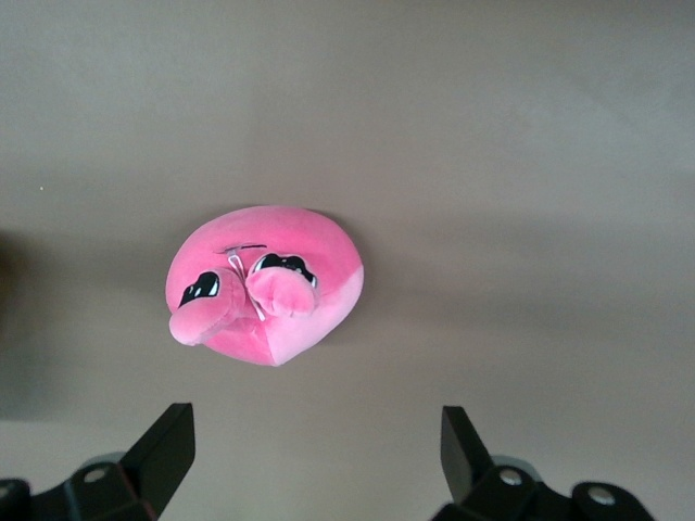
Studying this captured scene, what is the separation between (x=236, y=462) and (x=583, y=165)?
1.817ft

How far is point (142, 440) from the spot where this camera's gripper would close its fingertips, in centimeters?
6.5

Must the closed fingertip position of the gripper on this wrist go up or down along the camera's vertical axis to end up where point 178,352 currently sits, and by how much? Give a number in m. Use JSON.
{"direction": "down", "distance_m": 0.049}

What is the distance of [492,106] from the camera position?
42.4cm

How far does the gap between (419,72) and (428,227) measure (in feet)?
0.519

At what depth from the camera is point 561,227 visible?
18.13 inches

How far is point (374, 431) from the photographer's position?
0.538 metres

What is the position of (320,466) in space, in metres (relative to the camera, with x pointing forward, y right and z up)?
(0.554, -0.039, -0.270)

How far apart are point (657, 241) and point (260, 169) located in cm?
44.5

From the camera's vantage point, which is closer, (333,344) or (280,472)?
(333,344)

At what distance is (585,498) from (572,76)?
43.5 centimetres

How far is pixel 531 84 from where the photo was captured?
1.371 ft

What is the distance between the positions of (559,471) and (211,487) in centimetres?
46.9

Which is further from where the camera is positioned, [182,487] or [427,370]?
[182,487]

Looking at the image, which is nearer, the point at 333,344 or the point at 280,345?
the point at 280,345

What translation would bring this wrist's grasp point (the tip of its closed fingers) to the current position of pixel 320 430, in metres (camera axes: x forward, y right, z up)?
(0.374, -0.027, -0.156)

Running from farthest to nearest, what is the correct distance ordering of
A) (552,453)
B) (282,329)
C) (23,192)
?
(552,453)
(23,192)
(282,329)

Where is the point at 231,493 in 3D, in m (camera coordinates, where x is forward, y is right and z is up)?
(0.568, -0.161, -0.315)

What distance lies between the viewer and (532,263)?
1.549 feet

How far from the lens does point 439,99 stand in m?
0.422

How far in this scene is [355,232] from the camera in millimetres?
462

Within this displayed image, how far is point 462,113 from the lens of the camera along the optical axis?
0.426 meters

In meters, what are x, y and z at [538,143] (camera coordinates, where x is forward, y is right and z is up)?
(0.435, 0.195, 0.123)

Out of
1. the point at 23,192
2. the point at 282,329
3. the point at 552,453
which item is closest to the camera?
the point at 282,329

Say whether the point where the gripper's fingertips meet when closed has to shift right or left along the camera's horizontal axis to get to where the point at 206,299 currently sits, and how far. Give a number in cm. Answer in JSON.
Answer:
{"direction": "left", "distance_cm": 8.8}

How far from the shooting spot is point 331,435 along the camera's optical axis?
1.772 feet

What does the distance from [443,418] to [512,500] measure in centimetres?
5.0
